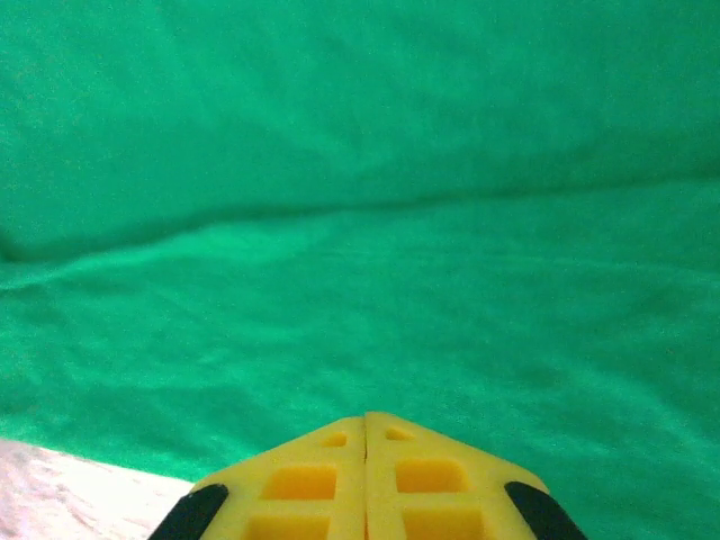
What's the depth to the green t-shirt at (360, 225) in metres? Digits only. 0.152
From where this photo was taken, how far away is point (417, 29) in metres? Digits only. 0.137
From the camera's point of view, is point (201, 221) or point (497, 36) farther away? point (201, 221)
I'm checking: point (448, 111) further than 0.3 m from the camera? No
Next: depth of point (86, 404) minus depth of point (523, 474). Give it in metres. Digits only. 0.160
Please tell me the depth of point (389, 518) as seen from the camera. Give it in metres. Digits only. 0.056
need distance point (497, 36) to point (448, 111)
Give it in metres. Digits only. 0.024
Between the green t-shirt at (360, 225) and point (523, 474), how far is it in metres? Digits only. 0.100
